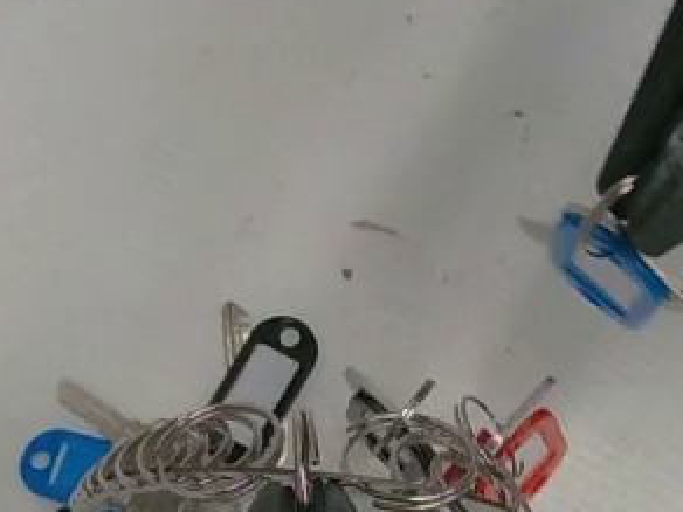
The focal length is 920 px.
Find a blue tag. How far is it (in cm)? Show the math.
Position in the image: (57, 461)
Endpoints: (33, 491), (80, 433)
Size in pixels = sqrt((80 - 33)^2 + (491 - 433)^2) = 75 px
Physical size: about 2.3 cm
Distance from the camera = focal length * physical size / size in pixels = 920 * 2.3 / 75 = 28.2 cm
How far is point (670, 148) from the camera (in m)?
0.12
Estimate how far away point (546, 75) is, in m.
0.28
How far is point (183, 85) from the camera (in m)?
0.30
